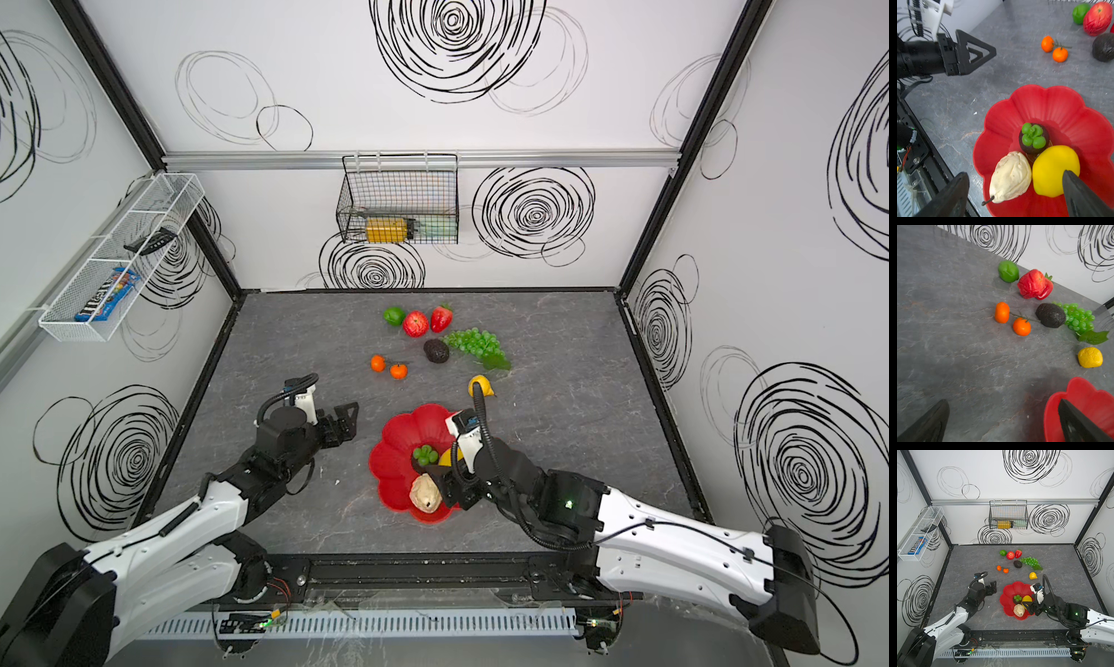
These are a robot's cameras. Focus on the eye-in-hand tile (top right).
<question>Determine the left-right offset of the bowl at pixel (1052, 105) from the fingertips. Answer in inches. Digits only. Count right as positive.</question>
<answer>+3.5</answer>
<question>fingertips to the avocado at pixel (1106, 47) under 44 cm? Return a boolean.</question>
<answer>True</answer>
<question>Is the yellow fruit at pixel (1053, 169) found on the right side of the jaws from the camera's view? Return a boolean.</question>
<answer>True</answer>
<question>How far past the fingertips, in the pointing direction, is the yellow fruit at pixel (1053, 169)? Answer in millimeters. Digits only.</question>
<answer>65</answer>
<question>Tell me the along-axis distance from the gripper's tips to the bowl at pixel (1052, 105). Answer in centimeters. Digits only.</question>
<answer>19.2</answer>
